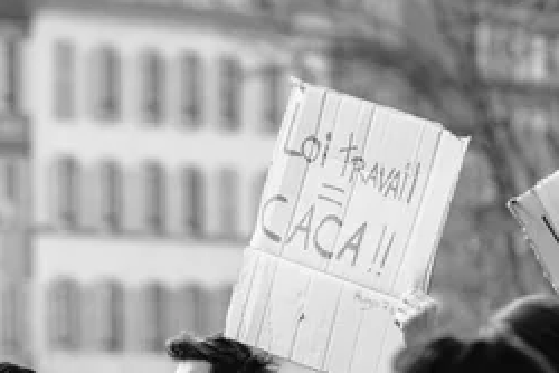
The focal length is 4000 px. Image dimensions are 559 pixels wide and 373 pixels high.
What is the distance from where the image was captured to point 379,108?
11000mm

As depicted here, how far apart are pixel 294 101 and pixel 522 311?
158 inches

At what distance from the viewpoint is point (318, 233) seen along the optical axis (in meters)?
11.1

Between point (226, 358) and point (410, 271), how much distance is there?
133 centimetres

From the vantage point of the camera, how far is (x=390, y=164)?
10842mm

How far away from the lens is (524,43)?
109 feet

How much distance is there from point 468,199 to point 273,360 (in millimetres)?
23953

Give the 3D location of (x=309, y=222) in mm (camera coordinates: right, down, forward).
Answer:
(84, 100, 11174)

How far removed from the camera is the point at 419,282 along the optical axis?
10.4 metres

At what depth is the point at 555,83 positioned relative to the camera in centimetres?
3264

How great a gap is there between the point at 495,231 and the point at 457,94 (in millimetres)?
4613

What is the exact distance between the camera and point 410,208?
10.7 meters

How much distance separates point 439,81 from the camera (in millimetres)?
31769

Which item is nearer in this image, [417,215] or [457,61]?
[417,215]

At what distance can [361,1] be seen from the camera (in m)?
34.6

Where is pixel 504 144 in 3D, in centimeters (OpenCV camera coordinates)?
(173, -33, 3076)

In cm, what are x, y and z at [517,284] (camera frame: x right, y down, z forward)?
(180, 74, 3025)

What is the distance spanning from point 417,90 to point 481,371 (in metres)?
25.9

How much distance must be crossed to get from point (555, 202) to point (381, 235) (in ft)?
6.05
